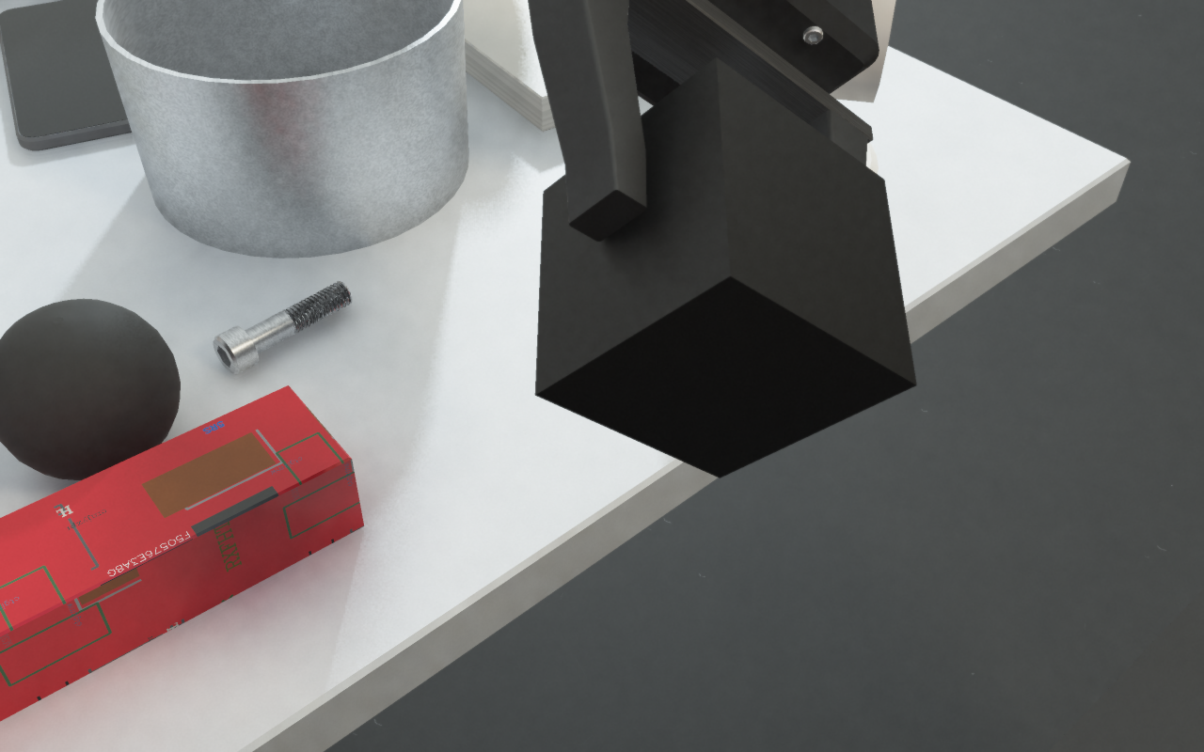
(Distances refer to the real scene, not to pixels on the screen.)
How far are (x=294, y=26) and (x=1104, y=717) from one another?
0.583 meters

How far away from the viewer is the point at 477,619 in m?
0.449

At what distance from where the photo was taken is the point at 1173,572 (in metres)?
1.221

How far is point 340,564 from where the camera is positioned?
0.451 meters

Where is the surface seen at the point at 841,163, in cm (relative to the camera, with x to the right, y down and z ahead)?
(5.4, -4.8, 27.6)

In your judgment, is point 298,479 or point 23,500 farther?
point 23,500

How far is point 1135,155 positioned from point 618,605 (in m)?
1.113

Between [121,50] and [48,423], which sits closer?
[48,423]

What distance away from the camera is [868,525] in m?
1.259

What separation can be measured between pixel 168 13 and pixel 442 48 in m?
0.167

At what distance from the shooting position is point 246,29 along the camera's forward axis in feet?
2.185

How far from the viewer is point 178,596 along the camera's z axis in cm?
42.0

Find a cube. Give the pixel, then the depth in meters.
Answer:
(726, 286), 0.228 meters

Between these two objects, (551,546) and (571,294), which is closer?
(571,294)

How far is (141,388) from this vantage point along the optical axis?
44.7cm

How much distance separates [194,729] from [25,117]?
0.402m

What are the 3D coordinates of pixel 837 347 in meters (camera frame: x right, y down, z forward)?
(0.047, -0.006, 0.246)

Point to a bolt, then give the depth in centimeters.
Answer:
(277, 328), 52.7 centimeters

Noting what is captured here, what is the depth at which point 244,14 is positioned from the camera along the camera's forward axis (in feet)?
2.167
